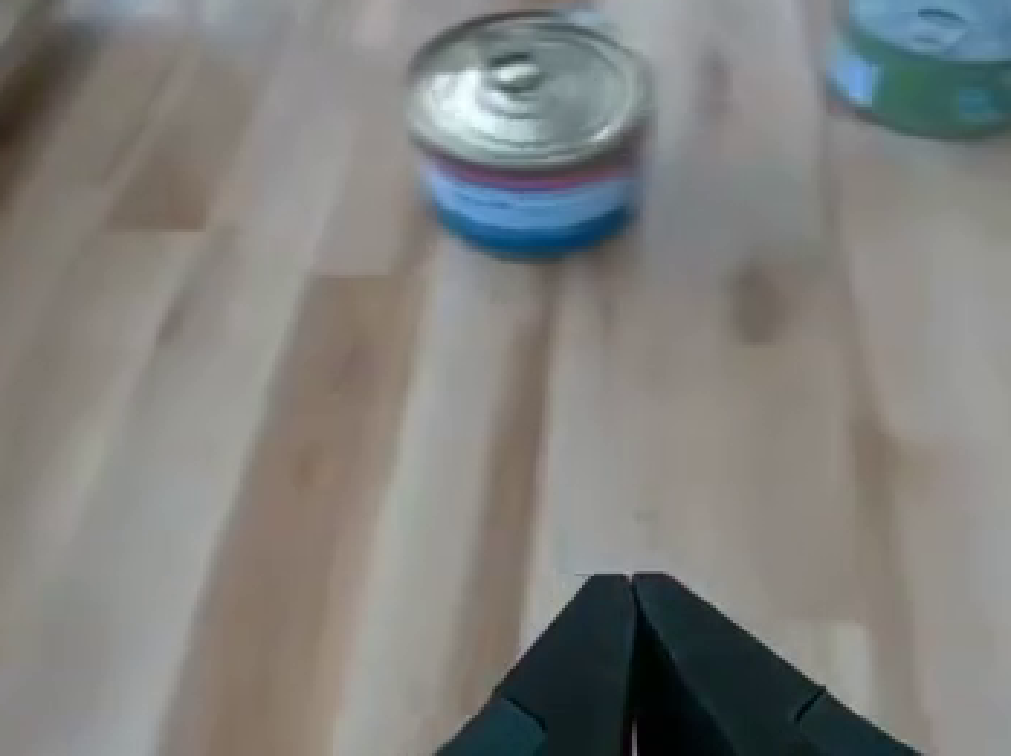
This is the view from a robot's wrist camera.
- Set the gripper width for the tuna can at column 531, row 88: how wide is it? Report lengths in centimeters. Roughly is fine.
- 7 centimetres.
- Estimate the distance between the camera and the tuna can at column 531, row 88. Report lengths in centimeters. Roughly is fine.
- 30 centimetres.
